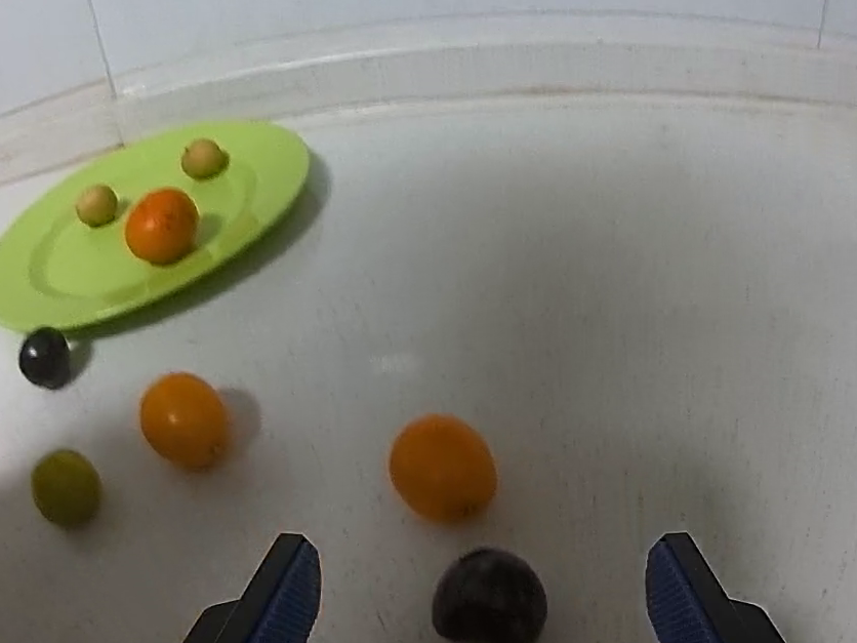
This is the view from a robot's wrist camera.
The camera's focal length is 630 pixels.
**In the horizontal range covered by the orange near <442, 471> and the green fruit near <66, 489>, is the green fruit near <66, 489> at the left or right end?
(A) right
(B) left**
B

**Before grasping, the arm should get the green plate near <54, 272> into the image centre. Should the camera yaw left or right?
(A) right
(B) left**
B

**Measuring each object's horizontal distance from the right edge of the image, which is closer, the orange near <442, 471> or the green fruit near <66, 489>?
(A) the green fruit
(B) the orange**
B

